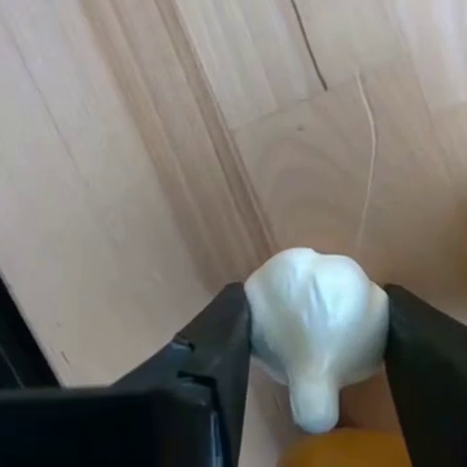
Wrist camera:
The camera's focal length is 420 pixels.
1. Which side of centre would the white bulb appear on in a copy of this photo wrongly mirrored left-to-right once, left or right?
left
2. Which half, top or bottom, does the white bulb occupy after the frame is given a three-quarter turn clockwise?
top
